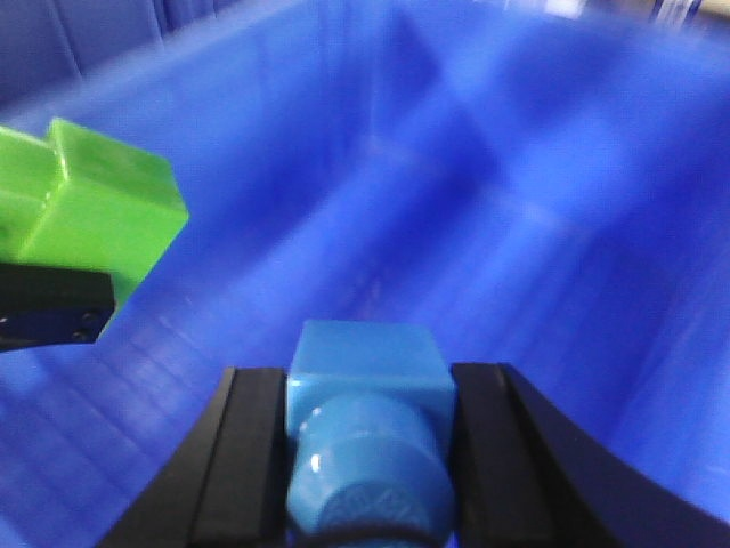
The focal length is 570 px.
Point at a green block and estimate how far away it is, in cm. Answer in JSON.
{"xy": [89, 202], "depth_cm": 15.2}
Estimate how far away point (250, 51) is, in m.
0.358
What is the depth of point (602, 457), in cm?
8.0
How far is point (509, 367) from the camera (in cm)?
10.9
